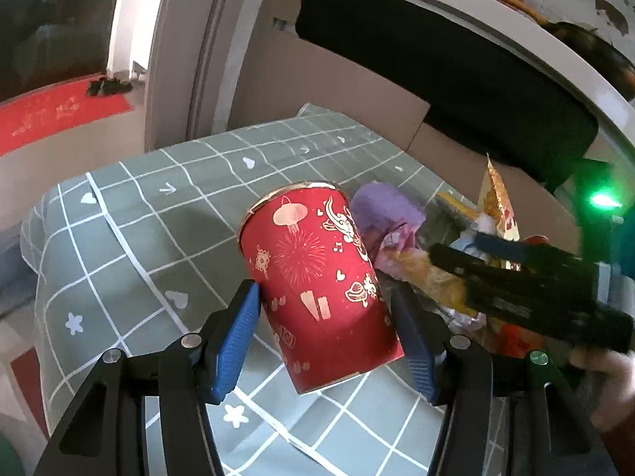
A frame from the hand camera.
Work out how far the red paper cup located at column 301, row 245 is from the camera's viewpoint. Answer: 10.5 cm.
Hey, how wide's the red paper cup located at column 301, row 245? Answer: 4.6 cm.
